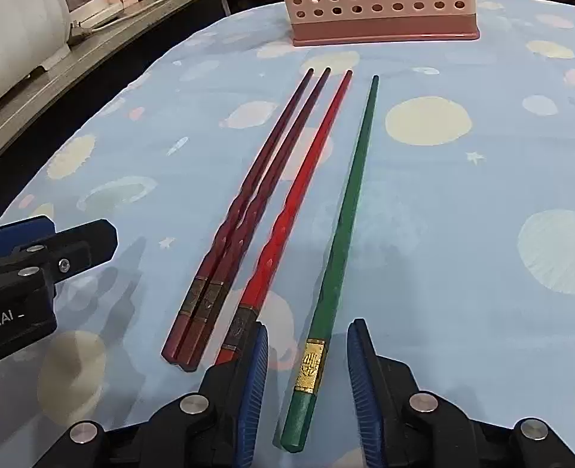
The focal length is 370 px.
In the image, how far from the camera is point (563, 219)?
13.3cm

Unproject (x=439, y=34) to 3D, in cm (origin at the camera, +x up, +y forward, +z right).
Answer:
(18.4, 28.3, 13.6)

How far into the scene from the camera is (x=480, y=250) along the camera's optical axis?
0.451 ft

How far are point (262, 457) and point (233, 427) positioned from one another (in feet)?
0.155

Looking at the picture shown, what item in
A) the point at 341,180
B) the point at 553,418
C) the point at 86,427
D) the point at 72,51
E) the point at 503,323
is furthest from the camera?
the point at 72,51

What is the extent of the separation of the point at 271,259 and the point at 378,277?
47 millimetres

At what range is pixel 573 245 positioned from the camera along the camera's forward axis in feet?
0.405

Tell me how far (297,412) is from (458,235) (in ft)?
0.316

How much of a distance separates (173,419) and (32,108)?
1.315 ft

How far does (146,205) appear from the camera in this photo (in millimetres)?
221

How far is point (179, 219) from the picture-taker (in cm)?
20.3

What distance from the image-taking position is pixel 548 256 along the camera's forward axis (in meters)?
0.125

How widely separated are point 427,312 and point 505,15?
1.246 feet

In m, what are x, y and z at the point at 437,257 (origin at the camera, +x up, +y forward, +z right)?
(-0.009, 0.141, 0.061)

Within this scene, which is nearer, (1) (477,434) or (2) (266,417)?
(1) (477,434)

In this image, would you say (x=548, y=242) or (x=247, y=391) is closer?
(x=247, y=391)

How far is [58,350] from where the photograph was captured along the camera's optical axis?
162 mm

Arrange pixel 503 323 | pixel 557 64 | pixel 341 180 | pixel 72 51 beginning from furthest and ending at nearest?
pixel 72 51 > pixel 557 64 > pixel 341 180 > pixel 503 323

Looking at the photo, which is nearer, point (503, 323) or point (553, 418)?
point (553, 418)

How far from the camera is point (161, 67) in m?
0.418

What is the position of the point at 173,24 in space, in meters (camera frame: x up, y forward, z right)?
(0.394, 0.595, -0.220)

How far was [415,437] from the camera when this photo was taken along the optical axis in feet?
0.223

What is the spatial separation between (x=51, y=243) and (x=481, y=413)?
0.164m
